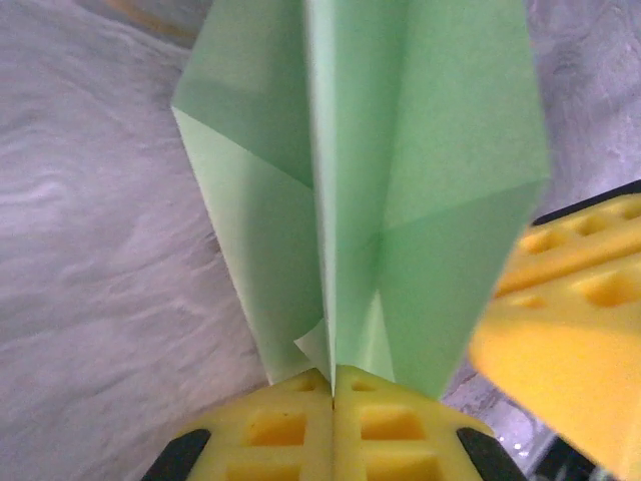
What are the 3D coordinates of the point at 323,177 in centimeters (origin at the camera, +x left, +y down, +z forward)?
(0.0, -1.3, 7.9)

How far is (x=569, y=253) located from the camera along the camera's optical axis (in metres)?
0.10

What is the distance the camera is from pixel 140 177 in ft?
0.20

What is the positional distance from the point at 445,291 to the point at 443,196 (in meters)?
0.02

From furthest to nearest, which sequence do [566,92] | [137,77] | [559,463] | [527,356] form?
[559,463] → [566,92] → [527,356] → [137,77]

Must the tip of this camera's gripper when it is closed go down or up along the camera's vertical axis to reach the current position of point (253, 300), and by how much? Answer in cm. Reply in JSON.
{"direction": "up", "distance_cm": 2.3}

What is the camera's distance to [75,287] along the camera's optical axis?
6.0 centimetres

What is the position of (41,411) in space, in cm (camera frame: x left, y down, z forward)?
(4.5, 2.7, 6.2)

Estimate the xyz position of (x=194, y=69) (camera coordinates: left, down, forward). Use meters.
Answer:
(0.021, -0.028, 0.063)

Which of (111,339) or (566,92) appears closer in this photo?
(111,339)

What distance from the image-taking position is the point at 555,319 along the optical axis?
2.96 inches

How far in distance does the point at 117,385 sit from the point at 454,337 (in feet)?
0.20

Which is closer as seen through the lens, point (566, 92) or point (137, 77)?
point (137, 77)

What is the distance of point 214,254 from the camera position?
73mm

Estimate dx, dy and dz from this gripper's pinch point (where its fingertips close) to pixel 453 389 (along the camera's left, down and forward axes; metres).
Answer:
(-0.045, 0.019, 0.050)

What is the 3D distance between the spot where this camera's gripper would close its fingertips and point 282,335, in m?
0.02

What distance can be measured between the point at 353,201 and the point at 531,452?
21.6 cm

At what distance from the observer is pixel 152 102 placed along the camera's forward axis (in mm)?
61

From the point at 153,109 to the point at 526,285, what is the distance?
3.52 inches

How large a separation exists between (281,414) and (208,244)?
3.3 cm

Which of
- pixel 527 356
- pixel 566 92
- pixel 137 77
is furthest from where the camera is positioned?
pixel 566 92

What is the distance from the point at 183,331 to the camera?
2.88 inches

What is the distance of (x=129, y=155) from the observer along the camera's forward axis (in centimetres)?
6.1

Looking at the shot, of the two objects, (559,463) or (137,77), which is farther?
(559,463)

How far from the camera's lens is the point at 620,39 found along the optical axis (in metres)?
0.16

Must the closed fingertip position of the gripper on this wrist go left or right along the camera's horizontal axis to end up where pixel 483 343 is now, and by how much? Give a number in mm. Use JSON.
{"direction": "right", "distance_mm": 33}
